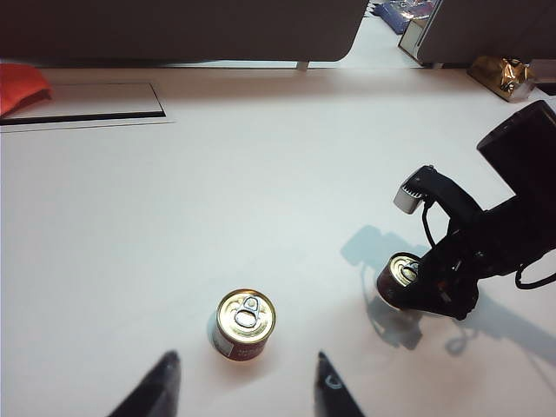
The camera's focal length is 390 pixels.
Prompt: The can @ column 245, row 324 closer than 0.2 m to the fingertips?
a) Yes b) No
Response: b)

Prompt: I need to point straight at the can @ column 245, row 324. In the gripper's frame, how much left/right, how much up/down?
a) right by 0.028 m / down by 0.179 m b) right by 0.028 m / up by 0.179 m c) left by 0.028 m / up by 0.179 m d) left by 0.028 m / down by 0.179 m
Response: d)

